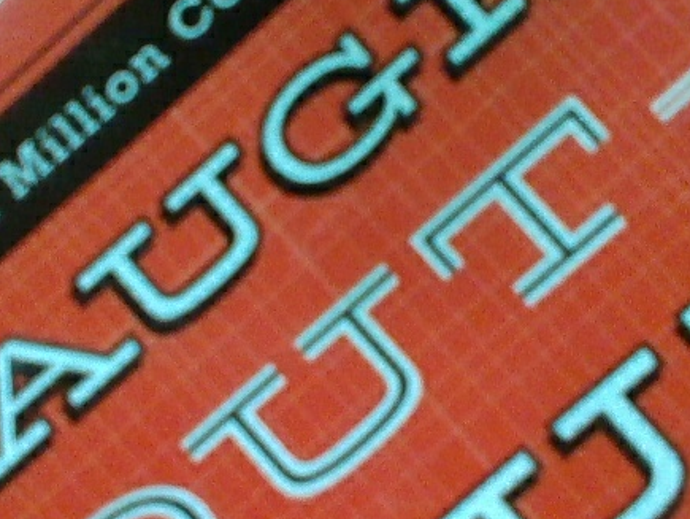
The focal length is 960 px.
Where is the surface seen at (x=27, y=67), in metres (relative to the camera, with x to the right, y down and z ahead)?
(-0.025, -0.015, 0.075)

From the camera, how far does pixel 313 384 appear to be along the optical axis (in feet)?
0.241

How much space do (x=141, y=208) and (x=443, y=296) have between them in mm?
24

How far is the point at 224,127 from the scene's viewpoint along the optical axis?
0.074 m

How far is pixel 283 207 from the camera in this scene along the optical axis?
0.074m

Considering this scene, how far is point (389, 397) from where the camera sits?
0.073 meters

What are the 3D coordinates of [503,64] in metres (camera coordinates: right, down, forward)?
(0.012, -0.015, 0.074)

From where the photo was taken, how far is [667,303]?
0.073 metres

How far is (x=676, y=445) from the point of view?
73mm

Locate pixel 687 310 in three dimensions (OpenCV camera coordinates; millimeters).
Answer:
(25, 4, 73)

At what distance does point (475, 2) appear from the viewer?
0.074 metres

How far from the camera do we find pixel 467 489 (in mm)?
73

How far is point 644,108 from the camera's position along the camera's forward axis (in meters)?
0.073

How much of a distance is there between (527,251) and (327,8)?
0.024 m

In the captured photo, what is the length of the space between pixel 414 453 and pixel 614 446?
0.048ft
